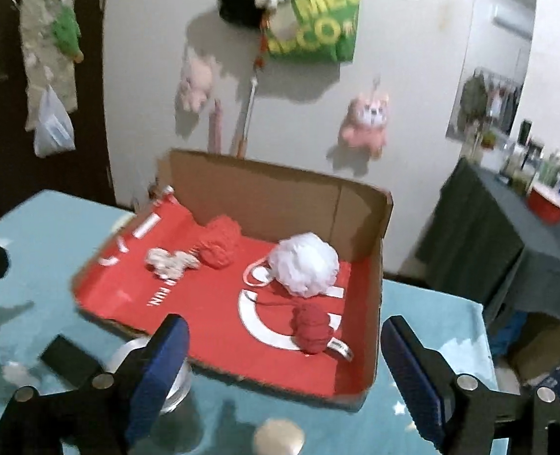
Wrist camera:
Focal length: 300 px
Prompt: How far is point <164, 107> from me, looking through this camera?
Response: Looks like 136.3 cm.

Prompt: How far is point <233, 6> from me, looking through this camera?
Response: Looks like 89.3 cm.

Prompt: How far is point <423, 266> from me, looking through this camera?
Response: Looks like 142.0 cm.

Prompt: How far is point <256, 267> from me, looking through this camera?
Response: Looks like 45.1 cm.

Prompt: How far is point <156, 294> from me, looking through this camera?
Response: Looks like 38.3 cm.

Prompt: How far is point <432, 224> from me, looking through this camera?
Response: Looks like 129.4 cm.

